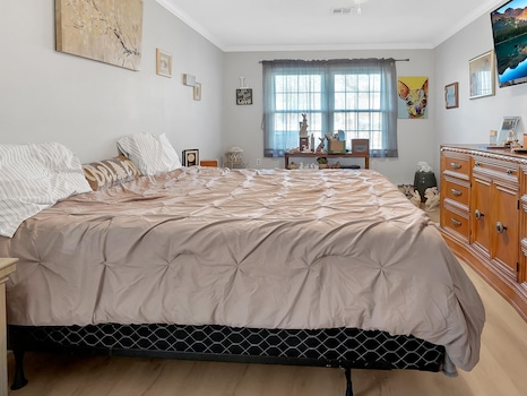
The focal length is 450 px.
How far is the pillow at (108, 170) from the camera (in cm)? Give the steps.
Edges: (85, 178), (135, 166)
True span ≈ 32.9 cm
Apparent span = √((135 - 85)² + (178 - 166)²) = 51 px
Distance = focal length × true span / apparent span = 450 × 32.9 / 51 = 290.3 cm
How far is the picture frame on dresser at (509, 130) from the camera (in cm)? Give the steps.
Edges: (510, 116), (504, 144)
True span ≈ 25.6 cm
Apparent span = √((510 - 504)² + (144 - 116)²) = 29 px
Distance = focal length × true span / apparent span = 450 × 25.6 / 29 = 397.2 cm
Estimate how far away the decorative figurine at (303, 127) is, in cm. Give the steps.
Edges: (303, 113), (303, 137)
True span ≈ 33.4 cm
Apparent span = 137 - 113 = 24 px
Distance = focal length × true span / apparent span = 450 × 33.4 / 24 = 626.2 cm
